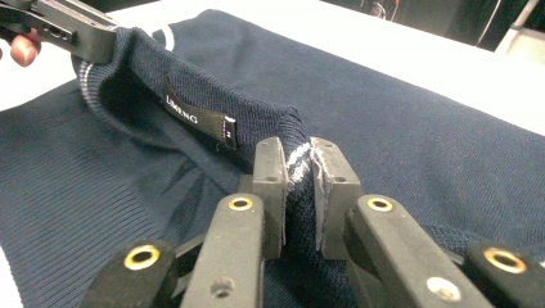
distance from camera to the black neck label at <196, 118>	0.167 m
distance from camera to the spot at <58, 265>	0.150 m
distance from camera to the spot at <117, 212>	0.173 m
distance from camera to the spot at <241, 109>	0.143 m
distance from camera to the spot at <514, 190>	0.190 m
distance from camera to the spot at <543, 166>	0.209 m
